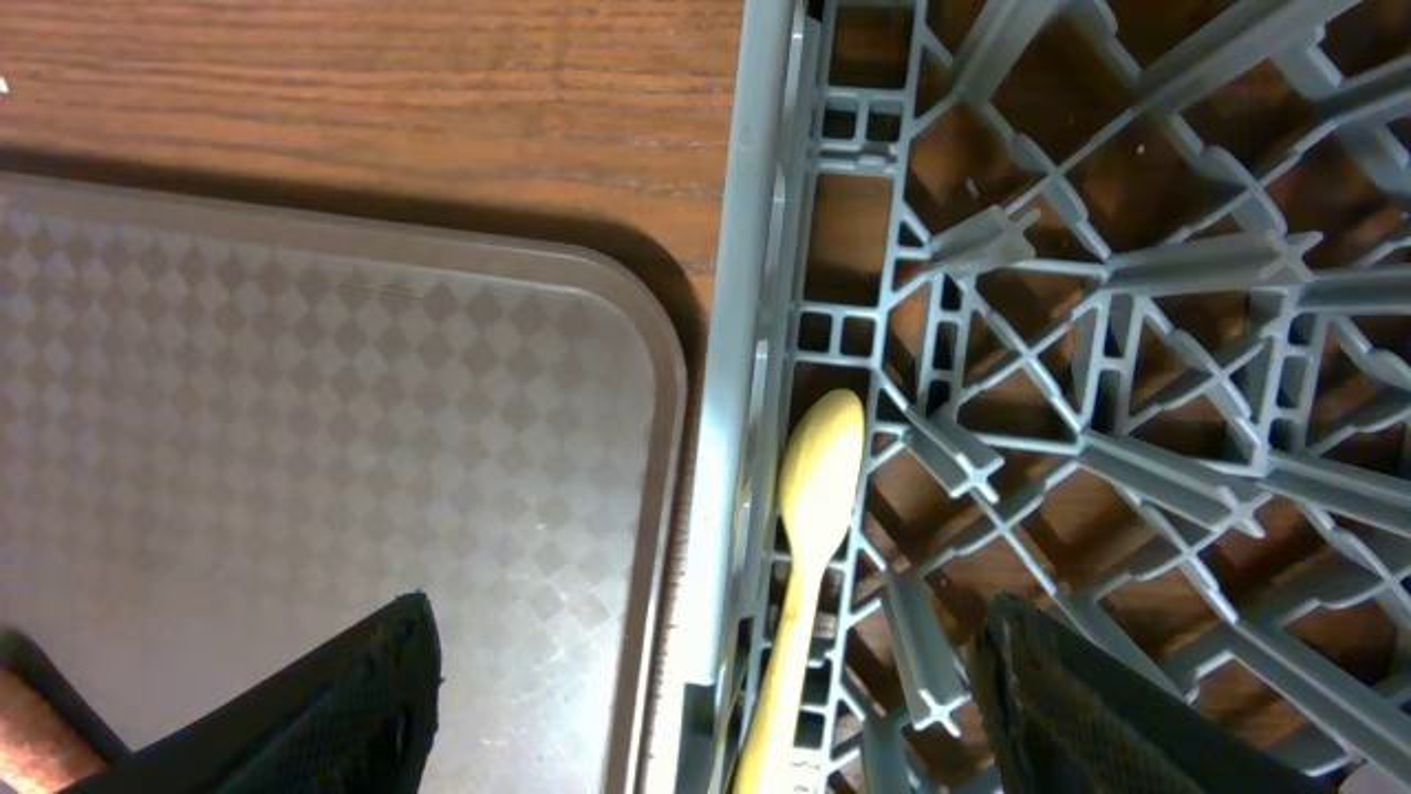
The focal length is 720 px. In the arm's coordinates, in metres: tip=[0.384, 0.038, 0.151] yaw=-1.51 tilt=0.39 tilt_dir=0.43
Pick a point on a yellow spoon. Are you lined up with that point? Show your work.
Yellow spoon: at (821, 466)
Where the gripper would land: (742, 535)
Gap right in the picture ≈ 0.017 m
Gap up in the picture ≈ 0.005 m
Picture right, in the arm's axes = (cos(yaw), sin(yaw)) = (cos(-1.51), sin(-1.51)) = (0.061, -0.998)
Picture up, in the arm's axes = (-sin(yaw), cos(yaw)) = (0.998, 0.061)
Move = gap right * picture right + gap up * picture up = 0.017 * (0.061, -0.998) + 0.005 * (0.998, 0.061) = (0.006, -0.017) m
Goal = tip + move = (0.384, 0.038) + (0.006, -0.017) = (0.390, 0.021) m
Distance to move = sqrt(0.006^2 + (-0.017)^2) = 0.018 m
Lined up (within 0.02 m)? 0.018 < 0.02, so yes
